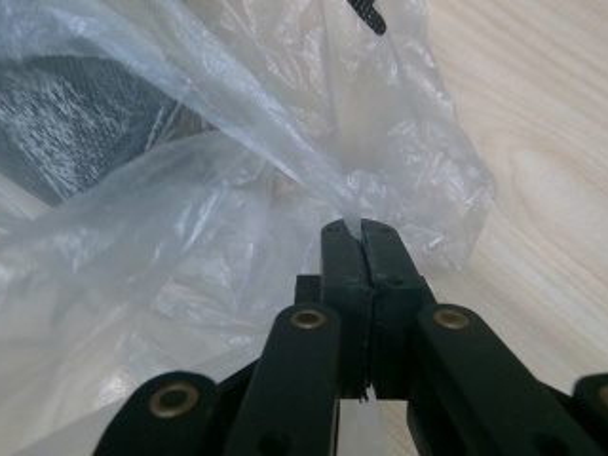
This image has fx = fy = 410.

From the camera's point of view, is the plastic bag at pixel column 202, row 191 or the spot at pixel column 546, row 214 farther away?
plastic bag at pixel column 202, row 191
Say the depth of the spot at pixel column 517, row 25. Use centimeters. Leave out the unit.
17.0
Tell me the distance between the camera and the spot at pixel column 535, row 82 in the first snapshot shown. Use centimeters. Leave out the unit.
16.5
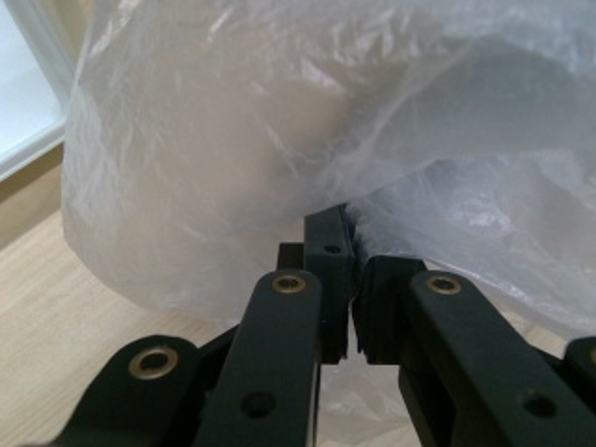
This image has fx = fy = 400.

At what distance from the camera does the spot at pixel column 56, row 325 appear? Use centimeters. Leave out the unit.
15.6
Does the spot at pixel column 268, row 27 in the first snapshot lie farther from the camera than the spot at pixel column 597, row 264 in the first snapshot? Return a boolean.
true
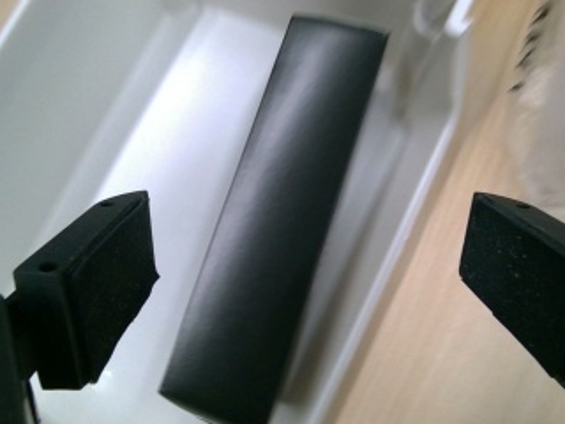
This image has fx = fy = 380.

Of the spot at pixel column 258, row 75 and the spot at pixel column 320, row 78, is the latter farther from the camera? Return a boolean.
false
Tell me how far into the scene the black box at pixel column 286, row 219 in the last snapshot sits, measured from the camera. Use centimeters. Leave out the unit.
16.1
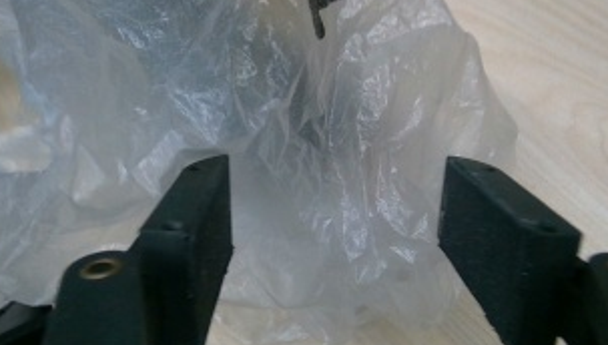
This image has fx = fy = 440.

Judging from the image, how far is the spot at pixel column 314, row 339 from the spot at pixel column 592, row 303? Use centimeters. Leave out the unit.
14.9
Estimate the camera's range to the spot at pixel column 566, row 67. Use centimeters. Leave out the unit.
21.6
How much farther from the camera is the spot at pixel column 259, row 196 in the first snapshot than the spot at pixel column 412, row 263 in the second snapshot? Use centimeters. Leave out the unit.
9.4
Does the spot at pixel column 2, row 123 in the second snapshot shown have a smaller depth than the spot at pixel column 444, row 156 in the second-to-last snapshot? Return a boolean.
true
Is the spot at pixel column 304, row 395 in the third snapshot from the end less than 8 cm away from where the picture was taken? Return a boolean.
true
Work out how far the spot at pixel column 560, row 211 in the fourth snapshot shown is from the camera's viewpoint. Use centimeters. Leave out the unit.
19.6
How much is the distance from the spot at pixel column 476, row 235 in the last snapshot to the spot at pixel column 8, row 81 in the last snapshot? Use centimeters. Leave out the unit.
30.8
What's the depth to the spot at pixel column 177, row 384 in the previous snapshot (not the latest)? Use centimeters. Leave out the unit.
15.6
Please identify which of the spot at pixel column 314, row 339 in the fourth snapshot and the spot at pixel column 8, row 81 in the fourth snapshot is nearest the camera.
spot at pixel column 314, row 339 in the fourth snapshot
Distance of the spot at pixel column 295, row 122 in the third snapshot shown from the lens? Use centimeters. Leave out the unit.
16.7
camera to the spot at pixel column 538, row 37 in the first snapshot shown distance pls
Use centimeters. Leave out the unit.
16.8
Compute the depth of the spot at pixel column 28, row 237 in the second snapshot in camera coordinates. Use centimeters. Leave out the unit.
16.6
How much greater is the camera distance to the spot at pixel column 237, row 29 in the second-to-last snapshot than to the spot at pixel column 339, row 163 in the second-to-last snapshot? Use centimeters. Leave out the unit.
9.1
